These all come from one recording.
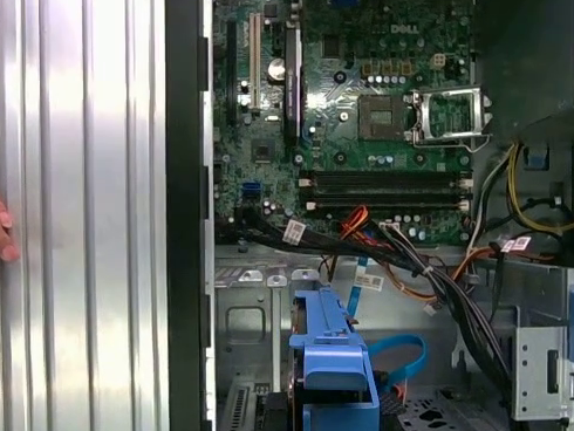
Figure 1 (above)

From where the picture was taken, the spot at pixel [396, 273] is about 44.6 cm away.
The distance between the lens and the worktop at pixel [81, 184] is 44.7 cm.
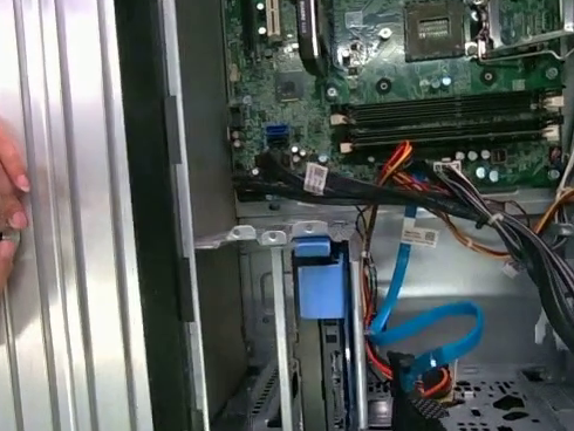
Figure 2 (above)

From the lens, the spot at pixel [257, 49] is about 36.4 cm away.
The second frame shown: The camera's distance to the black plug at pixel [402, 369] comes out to 18.4 cm.
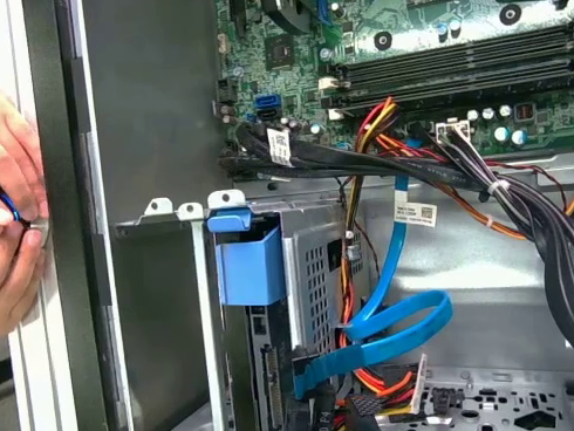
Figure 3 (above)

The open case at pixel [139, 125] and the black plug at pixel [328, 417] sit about 17.7 cm from each other.
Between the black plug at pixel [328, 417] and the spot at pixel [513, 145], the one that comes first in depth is the black plug at pixel [328, 417].
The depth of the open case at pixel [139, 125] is 25.0 cm.
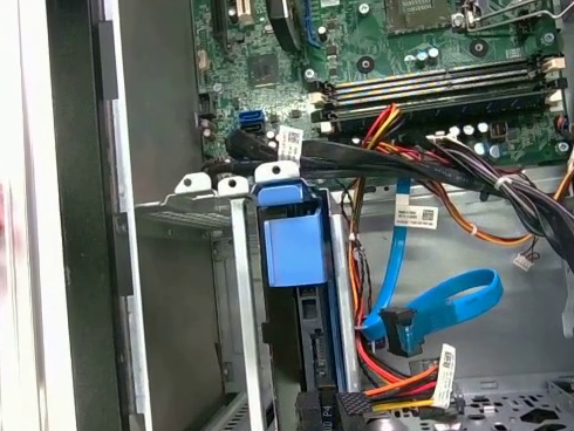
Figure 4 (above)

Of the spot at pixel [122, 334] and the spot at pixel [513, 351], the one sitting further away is the spot at pixel [513, 351].
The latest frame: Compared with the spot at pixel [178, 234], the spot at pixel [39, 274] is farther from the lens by 9.4 cm.
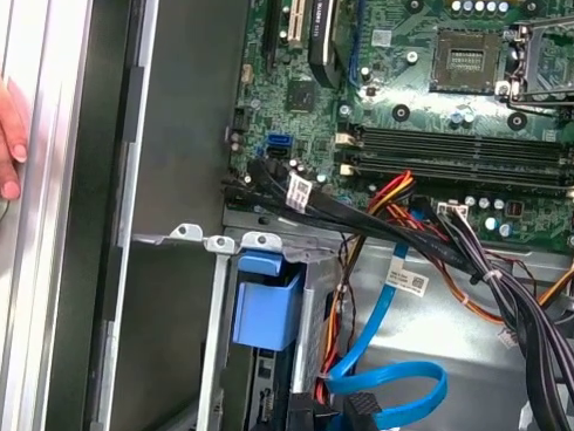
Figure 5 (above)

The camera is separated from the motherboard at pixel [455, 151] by 30.3 cm.
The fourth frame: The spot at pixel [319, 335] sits 18.0 cm from the camera.
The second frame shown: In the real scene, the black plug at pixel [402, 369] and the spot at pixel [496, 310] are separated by 21.2 cm, point to point.
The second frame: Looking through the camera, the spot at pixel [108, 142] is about 41.6 cm away.
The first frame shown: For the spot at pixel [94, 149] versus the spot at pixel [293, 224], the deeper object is the spot at pixel [94, 149].
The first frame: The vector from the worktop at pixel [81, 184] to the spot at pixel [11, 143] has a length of 7.5 cm.
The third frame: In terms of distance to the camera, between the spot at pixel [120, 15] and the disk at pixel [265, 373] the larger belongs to the spot at pixel [120, 15].
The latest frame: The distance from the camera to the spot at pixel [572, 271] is 26.8 cm.
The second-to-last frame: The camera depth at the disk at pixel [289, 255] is 17.9 cm.
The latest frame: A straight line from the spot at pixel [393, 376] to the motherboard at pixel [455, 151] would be 15.6 cm long.
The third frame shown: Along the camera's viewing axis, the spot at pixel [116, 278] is 22.1 cm out.
